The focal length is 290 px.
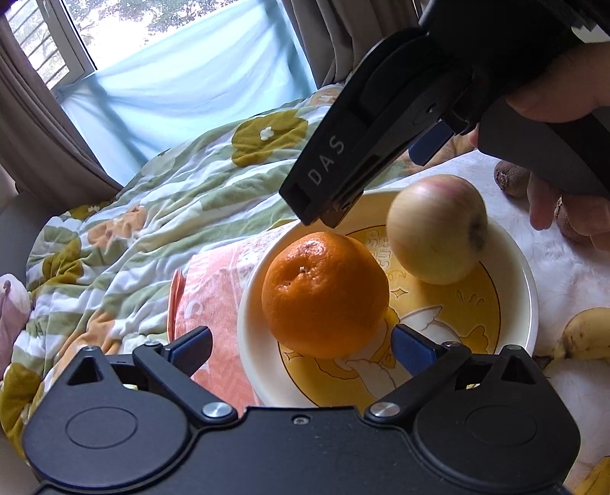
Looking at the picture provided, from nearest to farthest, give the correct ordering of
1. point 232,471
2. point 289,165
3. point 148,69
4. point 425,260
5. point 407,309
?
point 232,471 → point 425,260 → point 407,309 → point 289,165 → point 148,69

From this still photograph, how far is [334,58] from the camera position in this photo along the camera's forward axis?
0.974 m

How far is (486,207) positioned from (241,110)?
4.363ft

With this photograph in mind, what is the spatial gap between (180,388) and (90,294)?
0.819 m

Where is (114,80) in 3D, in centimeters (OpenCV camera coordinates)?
(-89.4, -88.4, 92.7)

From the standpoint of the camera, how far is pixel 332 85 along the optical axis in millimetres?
1063

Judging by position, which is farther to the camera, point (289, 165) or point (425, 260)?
point (289, 165)

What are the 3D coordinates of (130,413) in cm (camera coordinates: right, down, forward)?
(-4.1, 3.6, 5.3)

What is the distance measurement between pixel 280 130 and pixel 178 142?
75.2 centimetres

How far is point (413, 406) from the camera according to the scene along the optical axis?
6.2 centimetres

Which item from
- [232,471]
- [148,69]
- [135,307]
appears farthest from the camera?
[148,69]

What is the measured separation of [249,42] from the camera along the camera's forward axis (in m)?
1.032

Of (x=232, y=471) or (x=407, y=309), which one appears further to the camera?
(x=407, y=309)

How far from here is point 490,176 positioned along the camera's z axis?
246 mm

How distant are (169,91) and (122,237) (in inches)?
32.33

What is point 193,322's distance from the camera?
9.49 inches

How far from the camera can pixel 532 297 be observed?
12.9cm

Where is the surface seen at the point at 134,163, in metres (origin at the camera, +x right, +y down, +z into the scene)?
(-0.877, -0.532, 1.247)

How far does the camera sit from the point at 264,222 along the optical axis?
2.068 feet

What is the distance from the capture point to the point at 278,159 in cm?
76.2

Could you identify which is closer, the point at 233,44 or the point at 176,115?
the point at 233,44

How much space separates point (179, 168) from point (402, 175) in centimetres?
78.4

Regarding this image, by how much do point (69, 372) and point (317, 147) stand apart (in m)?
0.114
